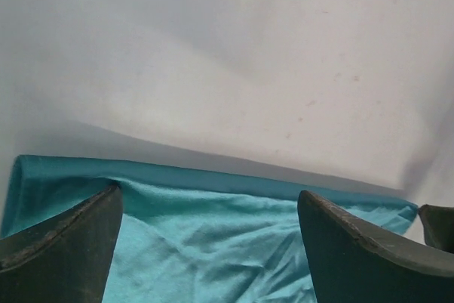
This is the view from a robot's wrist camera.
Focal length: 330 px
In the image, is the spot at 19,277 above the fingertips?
no
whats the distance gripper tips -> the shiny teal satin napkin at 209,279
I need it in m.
0.111
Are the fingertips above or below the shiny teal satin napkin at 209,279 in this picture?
above
